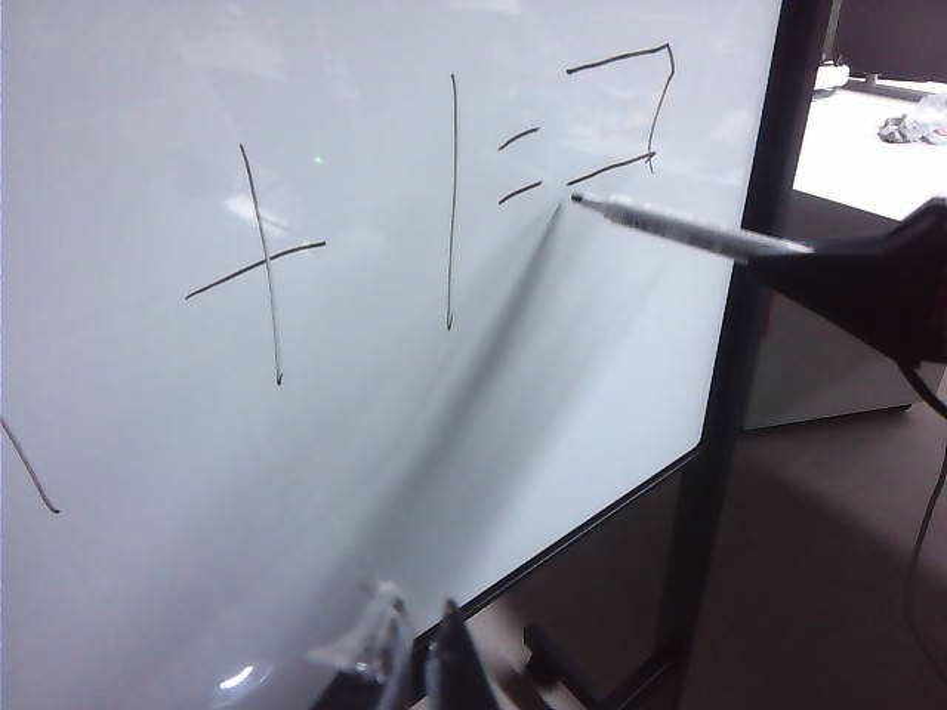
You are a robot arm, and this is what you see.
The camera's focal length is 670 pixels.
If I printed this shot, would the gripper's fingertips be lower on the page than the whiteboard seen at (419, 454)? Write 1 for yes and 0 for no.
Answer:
1
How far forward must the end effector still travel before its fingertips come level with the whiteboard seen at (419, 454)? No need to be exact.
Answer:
10 inches
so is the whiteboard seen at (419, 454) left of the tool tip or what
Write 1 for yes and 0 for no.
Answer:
1
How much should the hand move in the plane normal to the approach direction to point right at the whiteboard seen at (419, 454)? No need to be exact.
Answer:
left 1 inch / down 6 inches
